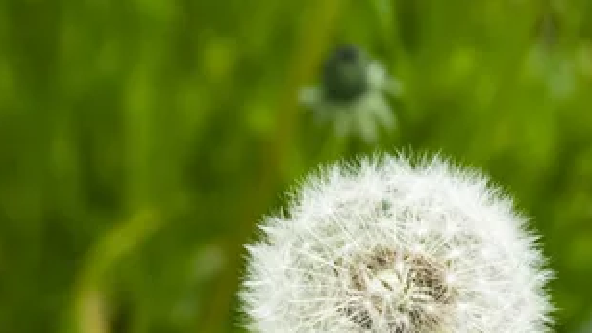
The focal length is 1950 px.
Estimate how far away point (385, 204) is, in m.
0.284
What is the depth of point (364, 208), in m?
0.281
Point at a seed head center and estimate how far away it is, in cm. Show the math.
Pixel: (398, 295)
Edges: (358, 264), (437, 324)
Apparent size = √((437 − 358)² + (324 − 264)²) = 99 px
True size ≈ 1.4 cm
Depth = focal length × true size ÷ apparent size = 1950 × 1.4 ÷ 99 = 27.6 cm
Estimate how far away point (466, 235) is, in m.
0.282
